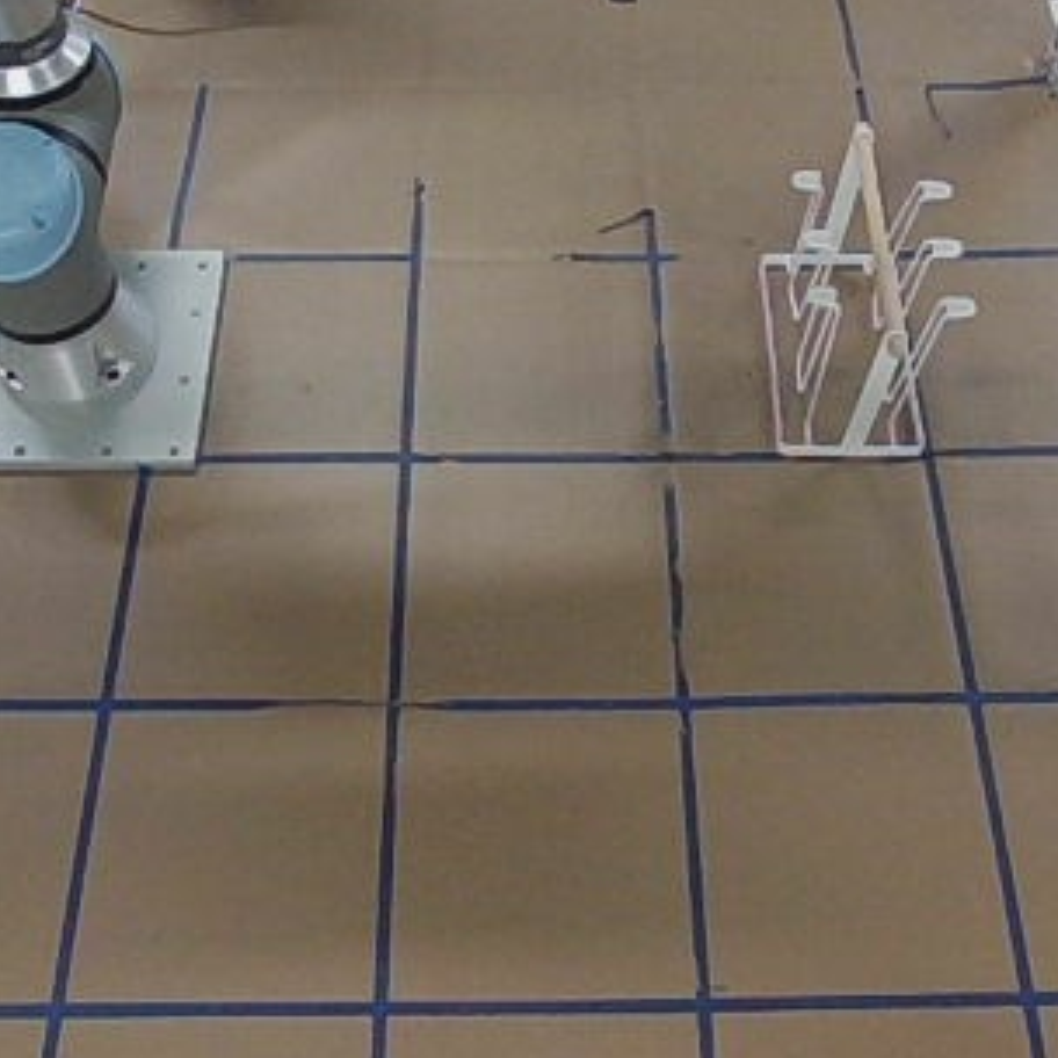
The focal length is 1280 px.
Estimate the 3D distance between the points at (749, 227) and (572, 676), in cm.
52.6
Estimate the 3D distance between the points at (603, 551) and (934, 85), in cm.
69.4
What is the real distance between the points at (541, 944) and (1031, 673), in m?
0.463
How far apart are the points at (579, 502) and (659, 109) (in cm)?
50.4
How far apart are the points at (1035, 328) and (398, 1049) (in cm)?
87.7
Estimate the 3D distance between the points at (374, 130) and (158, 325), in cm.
34.6
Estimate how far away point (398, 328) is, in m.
1.256
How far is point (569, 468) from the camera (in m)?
1.176
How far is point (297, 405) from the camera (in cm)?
121.3
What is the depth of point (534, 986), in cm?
95.5
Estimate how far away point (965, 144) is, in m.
1.368
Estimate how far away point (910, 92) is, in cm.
140.9
